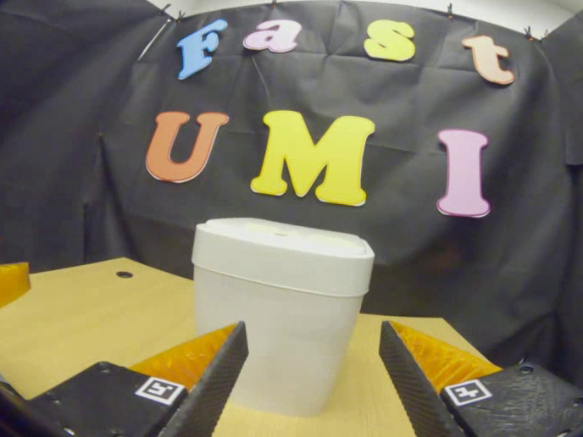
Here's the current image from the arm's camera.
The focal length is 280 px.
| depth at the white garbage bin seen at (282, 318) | 26 cm |
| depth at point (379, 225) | 74 cm |
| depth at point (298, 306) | 26 cm |
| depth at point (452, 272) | 68 cm |
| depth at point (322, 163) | 78 cm |
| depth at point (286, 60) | 83 cm |
